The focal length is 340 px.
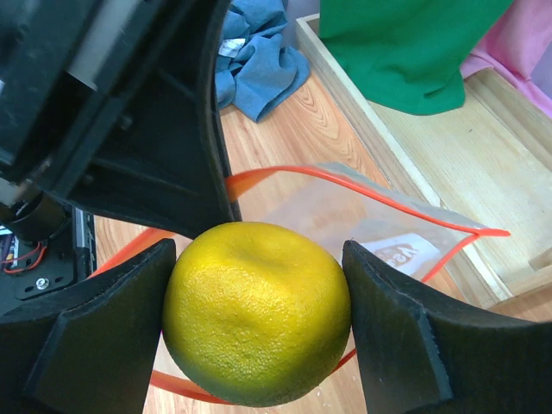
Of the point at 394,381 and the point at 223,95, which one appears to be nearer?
the point at 394,381

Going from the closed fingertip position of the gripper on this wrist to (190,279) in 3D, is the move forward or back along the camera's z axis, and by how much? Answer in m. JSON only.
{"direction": "back", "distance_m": 0.033}

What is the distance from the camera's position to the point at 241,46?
0.573 m

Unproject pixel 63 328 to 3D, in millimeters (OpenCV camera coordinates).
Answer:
(-43, 25, 68)

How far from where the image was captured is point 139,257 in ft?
0.390

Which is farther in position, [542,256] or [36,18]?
[542,256]

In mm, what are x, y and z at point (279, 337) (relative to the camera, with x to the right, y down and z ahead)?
(2, 42, 106)

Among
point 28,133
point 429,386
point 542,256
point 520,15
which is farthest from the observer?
point 520,15

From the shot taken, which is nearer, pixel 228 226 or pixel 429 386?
pixel 429 386

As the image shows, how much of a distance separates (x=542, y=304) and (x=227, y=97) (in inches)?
20.22

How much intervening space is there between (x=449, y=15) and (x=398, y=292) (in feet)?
1.663

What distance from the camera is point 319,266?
0.423 feet

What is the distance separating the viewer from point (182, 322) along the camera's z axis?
11.3 cm

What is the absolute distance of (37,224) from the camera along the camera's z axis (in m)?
0.411

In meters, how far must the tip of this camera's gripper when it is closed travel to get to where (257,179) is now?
0.032

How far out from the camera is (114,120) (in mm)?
104

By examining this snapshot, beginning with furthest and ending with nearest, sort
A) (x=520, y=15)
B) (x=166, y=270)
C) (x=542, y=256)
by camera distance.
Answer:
(x=520, y=15), (x=542, y=256), (x=166, y=270)

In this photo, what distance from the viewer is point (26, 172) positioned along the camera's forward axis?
0.105 metres

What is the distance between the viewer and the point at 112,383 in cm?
8.9

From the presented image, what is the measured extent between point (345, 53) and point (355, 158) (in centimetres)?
20.9

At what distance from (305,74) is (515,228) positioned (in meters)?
0.408

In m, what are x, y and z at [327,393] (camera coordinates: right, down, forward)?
(0.055, 0.194, 0.342)

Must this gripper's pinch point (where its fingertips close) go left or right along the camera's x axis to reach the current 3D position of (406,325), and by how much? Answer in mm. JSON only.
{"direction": "right", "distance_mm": 38}

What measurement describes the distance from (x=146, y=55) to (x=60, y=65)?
0.022 metres

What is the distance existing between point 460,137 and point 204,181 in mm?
500

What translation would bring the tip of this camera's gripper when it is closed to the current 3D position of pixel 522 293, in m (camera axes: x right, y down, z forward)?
(0.261, 0.071, 0.191)

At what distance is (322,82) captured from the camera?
1.965 ft
